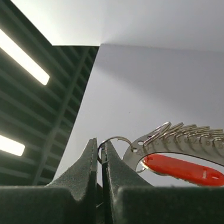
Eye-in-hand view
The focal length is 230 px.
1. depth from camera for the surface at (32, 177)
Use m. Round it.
approx. 2.39 m
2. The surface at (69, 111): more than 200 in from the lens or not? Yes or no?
no
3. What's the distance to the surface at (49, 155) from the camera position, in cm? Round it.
approx. 258 cm
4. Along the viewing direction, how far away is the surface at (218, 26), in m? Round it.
approx. 0.73 m
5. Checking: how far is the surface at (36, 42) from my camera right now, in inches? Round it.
approx. 82 in
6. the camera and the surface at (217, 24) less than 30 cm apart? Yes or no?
no
